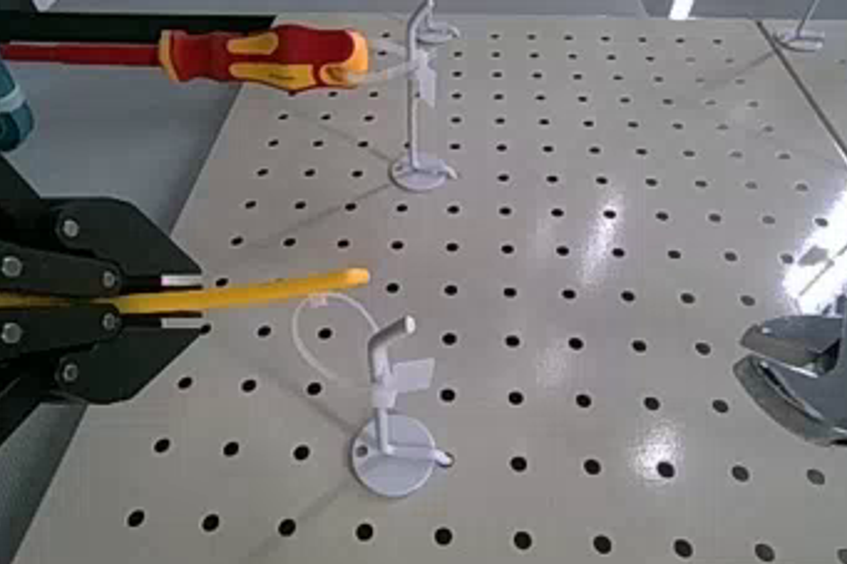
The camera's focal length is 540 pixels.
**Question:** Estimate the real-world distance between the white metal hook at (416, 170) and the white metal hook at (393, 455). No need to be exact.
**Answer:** approximately 17 cm

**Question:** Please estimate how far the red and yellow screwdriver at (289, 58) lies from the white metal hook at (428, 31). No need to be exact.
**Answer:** approximately 21 cm

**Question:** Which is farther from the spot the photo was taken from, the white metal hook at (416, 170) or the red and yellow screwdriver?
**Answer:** the white metal hook

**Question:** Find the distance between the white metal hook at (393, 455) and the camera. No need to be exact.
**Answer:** approximately 21 cm

